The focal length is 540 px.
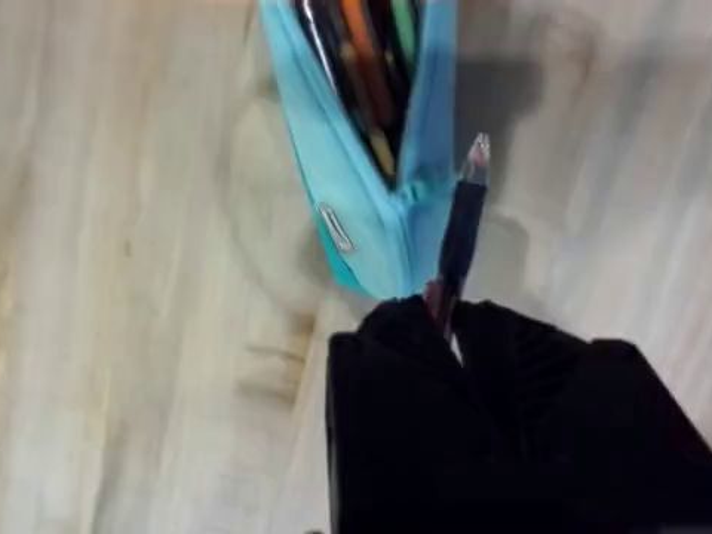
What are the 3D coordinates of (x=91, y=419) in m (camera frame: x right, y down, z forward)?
(-0.208, 0.119, 0.410)

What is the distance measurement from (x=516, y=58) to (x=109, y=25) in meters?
0.265

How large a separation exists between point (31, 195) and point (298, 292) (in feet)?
0.679

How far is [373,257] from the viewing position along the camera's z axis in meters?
0.305

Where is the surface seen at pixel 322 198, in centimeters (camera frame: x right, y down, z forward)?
(-2.0, -4.0, 31.7)

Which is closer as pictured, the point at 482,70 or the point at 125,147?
the point at 482,70

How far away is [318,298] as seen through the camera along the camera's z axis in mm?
378

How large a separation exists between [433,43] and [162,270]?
0.240m

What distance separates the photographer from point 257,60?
34.9 cm

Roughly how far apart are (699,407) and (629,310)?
82mm

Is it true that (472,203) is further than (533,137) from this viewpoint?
No

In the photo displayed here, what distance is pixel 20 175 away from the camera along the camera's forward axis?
1.232ft

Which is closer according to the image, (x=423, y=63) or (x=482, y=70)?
(x=423, y=63)

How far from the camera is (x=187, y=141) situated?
363 mm

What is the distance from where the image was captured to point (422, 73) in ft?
0.877

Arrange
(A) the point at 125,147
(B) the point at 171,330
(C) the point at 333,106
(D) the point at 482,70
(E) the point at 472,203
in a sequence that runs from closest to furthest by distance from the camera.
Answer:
(E) the point at 472,203 → (C) the point at 333,106 → (D) the point at 482,70 → (A) the point at 125,147 → (B) the point at 171,330

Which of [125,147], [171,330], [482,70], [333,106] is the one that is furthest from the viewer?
[171,330]

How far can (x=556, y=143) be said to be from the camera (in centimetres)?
34.9

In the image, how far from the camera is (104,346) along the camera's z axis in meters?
0.397

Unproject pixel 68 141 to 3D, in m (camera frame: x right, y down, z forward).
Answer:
(-0.202, -0.088, 0.368)

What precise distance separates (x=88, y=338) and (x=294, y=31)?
28.0 cm

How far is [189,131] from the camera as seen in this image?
0.361m

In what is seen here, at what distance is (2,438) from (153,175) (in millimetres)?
255
